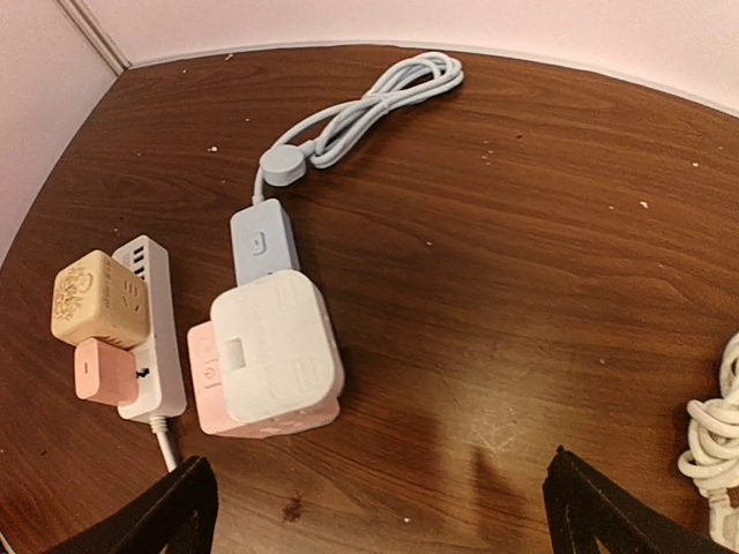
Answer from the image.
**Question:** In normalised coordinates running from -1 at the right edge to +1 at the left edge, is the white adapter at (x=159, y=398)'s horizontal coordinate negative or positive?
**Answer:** positive

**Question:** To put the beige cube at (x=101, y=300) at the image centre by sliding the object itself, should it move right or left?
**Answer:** right

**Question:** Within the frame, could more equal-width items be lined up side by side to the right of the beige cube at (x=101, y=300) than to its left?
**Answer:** yes

